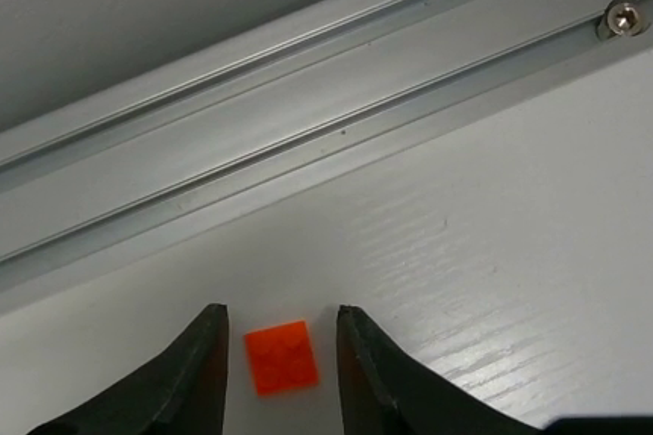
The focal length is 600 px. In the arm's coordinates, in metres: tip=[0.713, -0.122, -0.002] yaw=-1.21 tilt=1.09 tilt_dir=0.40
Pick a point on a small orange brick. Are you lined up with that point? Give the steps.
Small orange brick: pixel (279, 350)
Where the gripper would land if lowered straight down: (283, 321)
Offset right in the image ≈ -0.001 m
Offset up in the image ≈ -0.008 m
Image right, in the arm's axes = (cos(yaw), sin(yaw)) = (cos(-1.21), sin(-1.21)) = (0.353, -0.936)
Image up, in the arm's axes = (-sin(yaw), cos(yaw)) = (0.936, 0.353)
Move = offset right · image right + offset up · image up = -0.001 · (0.353, -0.936) + (-0.008) · (0.936, 0.353) = (-0.008, -0.002) m
Target = tip + move = (0.713, -0.122) + (-0.008, -0.002) = (0.705, -0.124) m
Distance to move = √((-0.008)² + (-0.002)²) = 0.008 m
Lined up (within 0.02 m)? 0.008 < 0.02, so yes
